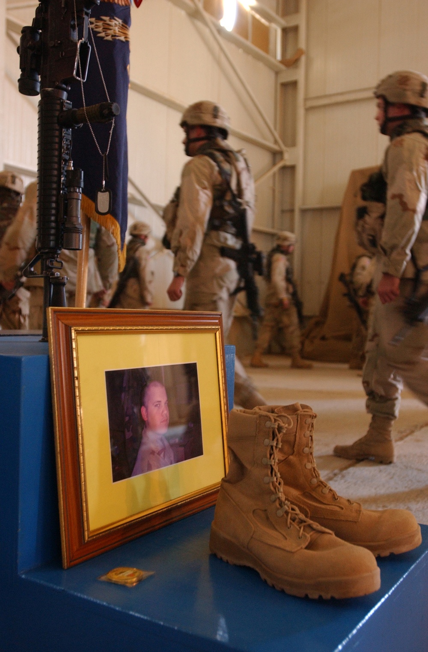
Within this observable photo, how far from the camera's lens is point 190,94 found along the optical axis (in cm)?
792

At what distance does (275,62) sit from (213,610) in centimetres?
1018

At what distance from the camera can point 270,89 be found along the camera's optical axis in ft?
32.1

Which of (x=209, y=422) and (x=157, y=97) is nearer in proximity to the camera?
(x=209, y=422)

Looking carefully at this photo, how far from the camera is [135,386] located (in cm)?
103

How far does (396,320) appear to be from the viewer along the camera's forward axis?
2102 mm

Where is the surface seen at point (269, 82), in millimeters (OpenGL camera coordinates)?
(969, 4231, -9758)

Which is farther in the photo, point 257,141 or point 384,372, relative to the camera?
point 257,141

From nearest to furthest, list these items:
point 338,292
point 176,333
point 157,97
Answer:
point 176,333, point 157,97, point 338,292

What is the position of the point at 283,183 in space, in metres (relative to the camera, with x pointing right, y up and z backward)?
(1.24, 2.54, -9.98)

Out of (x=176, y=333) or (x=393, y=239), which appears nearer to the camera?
(x=176, y=333)

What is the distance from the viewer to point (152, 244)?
285 inches

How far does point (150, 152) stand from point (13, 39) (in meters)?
2.23

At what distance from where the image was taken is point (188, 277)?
2801 millimetres

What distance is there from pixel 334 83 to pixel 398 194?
8287 millimetres

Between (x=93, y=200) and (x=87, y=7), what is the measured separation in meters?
0.48

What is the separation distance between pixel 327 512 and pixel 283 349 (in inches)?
342

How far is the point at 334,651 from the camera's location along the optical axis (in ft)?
2.17

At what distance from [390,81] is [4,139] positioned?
419 cm

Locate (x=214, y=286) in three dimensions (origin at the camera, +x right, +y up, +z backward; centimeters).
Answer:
(0, 20, -279)

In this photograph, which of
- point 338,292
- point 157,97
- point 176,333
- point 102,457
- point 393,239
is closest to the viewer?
point 102,457

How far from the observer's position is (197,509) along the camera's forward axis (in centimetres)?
116

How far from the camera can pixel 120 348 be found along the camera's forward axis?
3.29 ft
